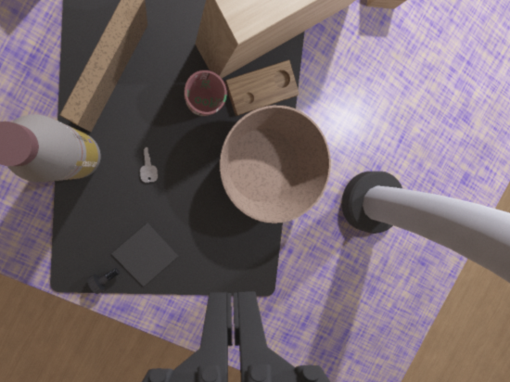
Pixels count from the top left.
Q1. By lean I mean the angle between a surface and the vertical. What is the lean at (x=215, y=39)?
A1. Roughly 0 degrees

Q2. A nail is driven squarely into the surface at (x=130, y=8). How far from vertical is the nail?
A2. Roughly 1 degree

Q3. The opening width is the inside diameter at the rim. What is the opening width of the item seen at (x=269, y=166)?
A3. Roughly 13 cm

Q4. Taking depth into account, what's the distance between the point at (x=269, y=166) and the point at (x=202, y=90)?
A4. Roughly 13 cm

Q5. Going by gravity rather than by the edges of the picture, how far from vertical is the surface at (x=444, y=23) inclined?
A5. Roughly 90 degrees

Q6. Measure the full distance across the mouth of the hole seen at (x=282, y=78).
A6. Roughly 2 cm

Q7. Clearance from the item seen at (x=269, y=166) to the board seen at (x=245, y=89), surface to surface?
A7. Roughly 2 cm

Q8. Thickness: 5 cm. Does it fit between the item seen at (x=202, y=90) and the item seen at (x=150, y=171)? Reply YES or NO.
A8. YES

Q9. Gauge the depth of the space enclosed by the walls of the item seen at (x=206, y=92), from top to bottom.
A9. Roughly 4 cm

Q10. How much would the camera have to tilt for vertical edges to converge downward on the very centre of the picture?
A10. Roughly 17 degrees

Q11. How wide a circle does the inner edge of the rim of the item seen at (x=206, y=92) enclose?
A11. Roughly 4 cm

